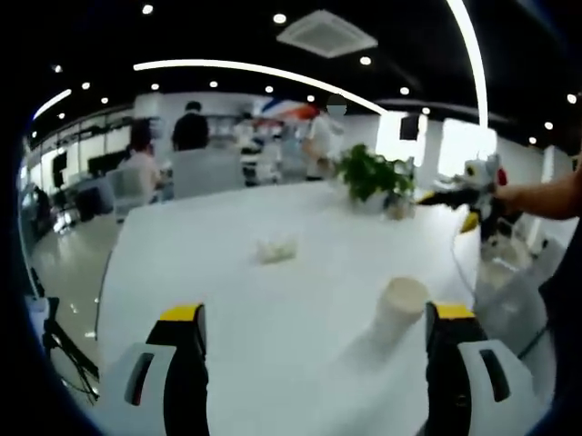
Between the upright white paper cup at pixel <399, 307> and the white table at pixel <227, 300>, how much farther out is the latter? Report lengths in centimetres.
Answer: 11.0 cm.
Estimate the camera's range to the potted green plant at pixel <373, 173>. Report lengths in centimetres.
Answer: 76.4 cm.
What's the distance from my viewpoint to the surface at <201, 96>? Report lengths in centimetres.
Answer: 352.0 cm.
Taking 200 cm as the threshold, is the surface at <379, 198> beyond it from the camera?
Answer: No.
